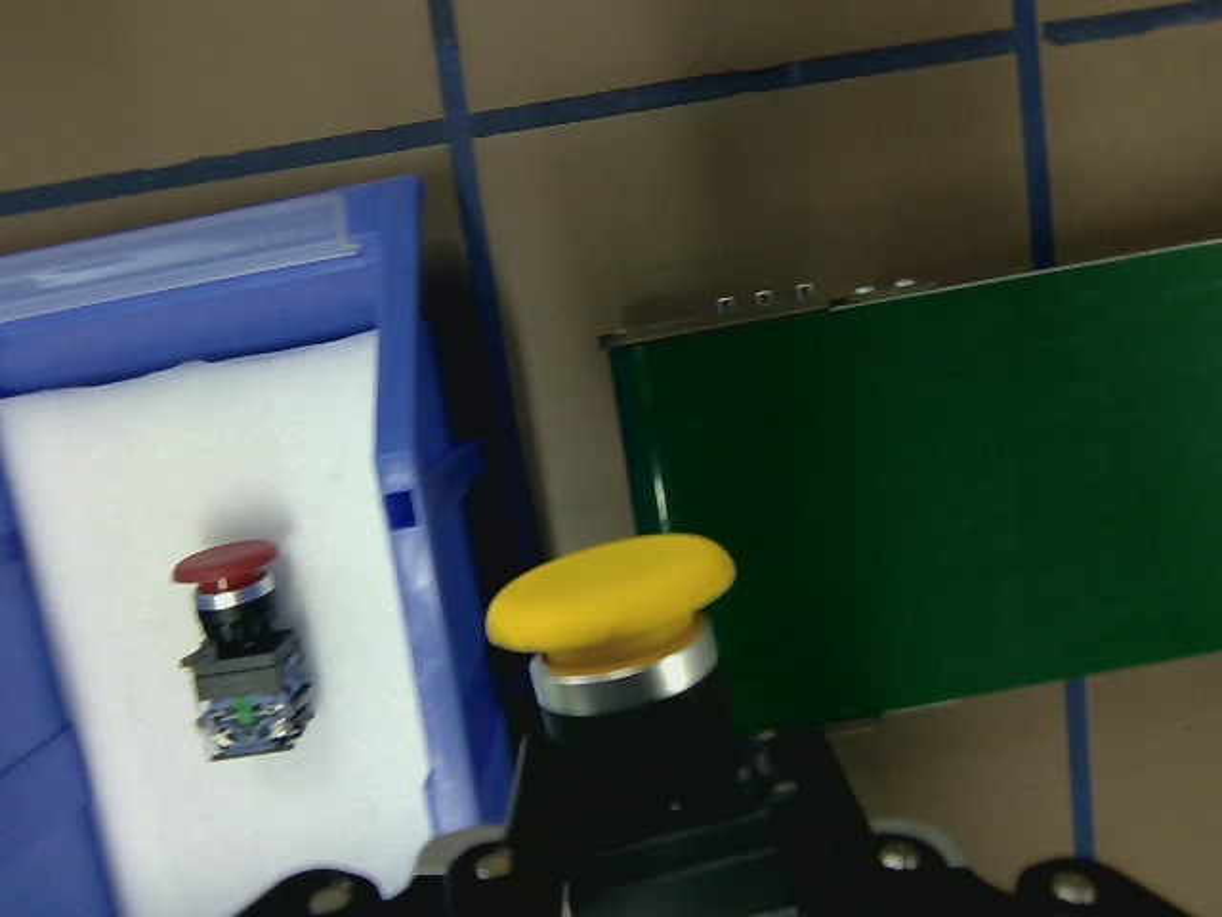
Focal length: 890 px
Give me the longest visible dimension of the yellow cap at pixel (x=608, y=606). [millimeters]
~43 mm

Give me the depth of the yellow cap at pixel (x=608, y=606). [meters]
~0.142 m

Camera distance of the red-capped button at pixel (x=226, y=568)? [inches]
~12.9 in

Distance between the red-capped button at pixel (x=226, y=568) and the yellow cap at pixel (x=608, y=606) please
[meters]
~0.235 m

